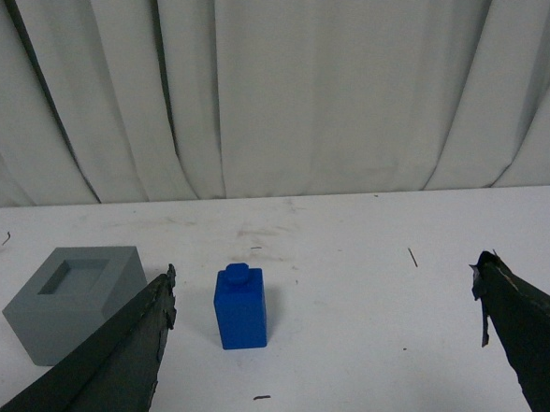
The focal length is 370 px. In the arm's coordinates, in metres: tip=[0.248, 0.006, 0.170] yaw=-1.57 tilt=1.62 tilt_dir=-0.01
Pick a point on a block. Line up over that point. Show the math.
Block: at (80, 285)
Spot straight below the gripper: below the picture
Offset right in the picture ≈ -0.210 m
Offset up in the picture ≈ 0.202 m
Picture right, in the arm's axes = (cos(yaw), sin(yaw)) = (cos(-1.57), sin(-1.57)) = (0.001, -1.000)
Picture up, in the arm's axes = (-sin(yaw), cos(yaw)) = (1.000, 0.001)
Move = offset right · picture right + offset up · picture up = -0.210 · (0.001, -1.000) + 0.202 · (1.000, 0.001) = (0.202, 0.210) m
Goal = tip + move = (0.248, 0.006) + (0.202, 0.210) = (0.450, 0.216) m
Length of the move = √(0.202² + 0.210²) = 0.291 m
Lined up before the move (within 0.02 m)? 0.291 ≥ 0.02, so no
